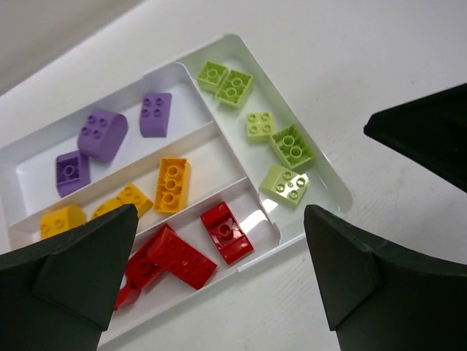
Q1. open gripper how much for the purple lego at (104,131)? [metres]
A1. About 0.046 m.

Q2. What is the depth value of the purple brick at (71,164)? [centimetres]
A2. About 34.3 cm.

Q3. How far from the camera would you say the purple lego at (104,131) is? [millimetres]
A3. About 333 mm.

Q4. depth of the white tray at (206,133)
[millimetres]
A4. About 341 mm.

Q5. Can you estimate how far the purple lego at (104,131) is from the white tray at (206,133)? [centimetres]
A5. About 11.9 cm.

